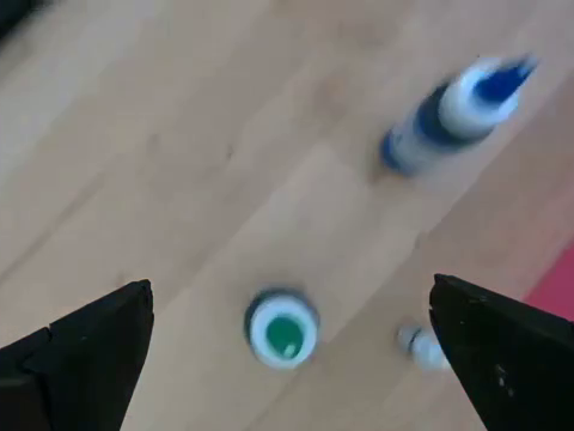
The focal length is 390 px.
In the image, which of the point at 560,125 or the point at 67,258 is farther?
the point at 560,125

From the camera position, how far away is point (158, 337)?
24.7 cm

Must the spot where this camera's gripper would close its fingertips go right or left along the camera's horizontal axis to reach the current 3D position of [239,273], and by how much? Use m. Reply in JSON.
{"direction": "left", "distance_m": 0.032}

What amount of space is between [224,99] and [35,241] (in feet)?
0.527

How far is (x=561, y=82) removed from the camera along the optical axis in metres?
0.289

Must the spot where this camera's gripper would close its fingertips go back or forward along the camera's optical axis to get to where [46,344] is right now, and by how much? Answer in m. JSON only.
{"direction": "back", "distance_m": 0.046}

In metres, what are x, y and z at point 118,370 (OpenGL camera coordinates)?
(-0.036, -0.034, -0.080)

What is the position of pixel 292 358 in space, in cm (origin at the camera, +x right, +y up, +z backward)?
(0.3, -9.0, -24.4)

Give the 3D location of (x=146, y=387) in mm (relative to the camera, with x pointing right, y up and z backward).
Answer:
(-92, -112, -243)

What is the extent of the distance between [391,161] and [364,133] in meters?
0.028

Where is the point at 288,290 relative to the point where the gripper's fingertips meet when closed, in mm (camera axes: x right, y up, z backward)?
(0, -29, -148)

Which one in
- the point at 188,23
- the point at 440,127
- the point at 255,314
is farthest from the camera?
the point at 188,23

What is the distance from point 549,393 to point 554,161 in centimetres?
26.1

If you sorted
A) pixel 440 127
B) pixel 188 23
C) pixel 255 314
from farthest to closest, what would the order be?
pixel 188 23, pixel 255 314, pixel 440 127

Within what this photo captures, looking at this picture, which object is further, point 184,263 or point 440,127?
point 184,263

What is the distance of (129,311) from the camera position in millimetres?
86

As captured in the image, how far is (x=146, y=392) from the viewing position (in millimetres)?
242

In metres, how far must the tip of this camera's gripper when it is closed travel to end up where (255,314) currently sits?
0.144

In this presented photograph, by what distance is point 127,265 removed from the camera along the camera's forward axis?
0.819 ft

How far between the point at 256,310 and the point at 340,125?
13.8 centimetres

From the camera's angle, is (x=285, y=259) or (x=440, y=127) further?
(x=285, y=259)

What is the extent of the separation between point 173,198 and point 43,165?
3.67 inches

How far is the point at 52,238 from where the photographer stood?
24.7cm

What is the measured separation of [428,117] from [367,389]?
0.564 ft

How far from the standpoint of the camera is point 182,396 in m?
0.244

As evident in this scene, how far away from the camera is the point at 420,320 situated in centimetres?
26.3

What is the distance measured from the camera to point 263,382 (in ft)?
0.820
